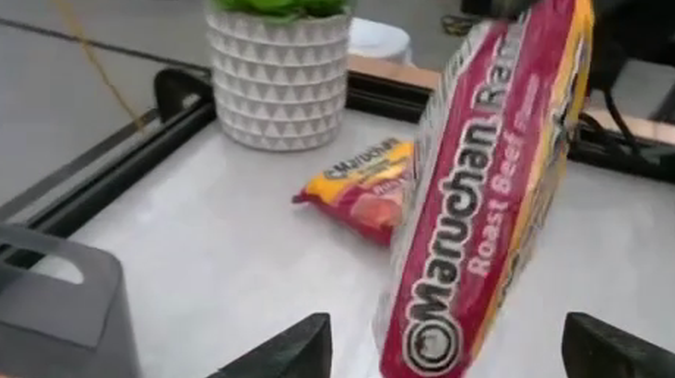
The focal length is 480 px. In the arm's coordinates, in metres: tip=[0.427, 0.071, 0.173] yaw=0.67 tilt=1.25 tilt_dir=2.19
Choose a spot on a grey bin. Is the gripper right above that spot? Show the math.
Grey bin: pixel (28, 325)
Spot straight below the gripper: (449, 342)
Offset right in the image ~ -0.226 m
Offset up in the image ~ 0.130 m
Image right, in the arm's axes = (cos(yaw), sin(yaw)) = (cos(0.67), sin(0.67)) = (0.784, 0.621)
Image up, in the arm's axes = (-sin(yaw), cos(yaw)) = (-0.621, 0.784)
Move = offset right * image right + offset up * image up = -0.226 * (0.784, 0.621) + 0.130 * (-0.621, 0.784) = (-0.258, -0.038) m
Target = tip + move = (0.427, 0.071) + (-0.258, -0.038) = (0.169, 0.033) m
Length of the move = sqrt((-0.258)**2 + (-0.038)**2) = 0.261 m
Lined up (within 0.02 m)? 0.261 >= 0.02, so no
